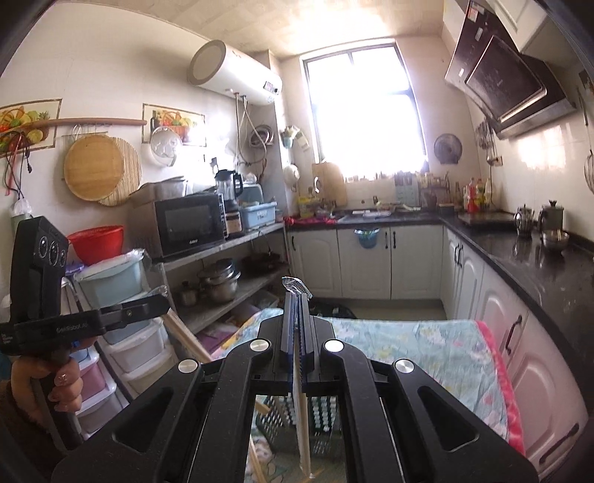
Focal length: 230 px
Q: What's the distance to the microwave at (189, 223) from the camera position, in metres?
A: 1.02
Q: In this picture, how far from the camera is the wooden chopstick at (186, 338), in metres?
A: 0.17
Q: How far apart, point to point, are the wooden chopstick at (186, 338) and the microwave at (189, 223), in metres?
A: 0.96
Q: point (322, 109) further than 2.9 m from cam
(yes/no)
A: No
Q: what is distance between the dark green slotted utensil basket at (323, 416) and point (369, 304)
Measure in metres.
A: 1.57
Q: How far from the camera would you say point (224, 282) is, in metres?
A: 1.25
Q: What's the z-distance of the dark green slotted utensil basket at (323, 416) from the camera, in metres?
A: 0.29
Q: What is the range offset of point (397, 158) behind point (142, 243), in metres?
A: 0.99
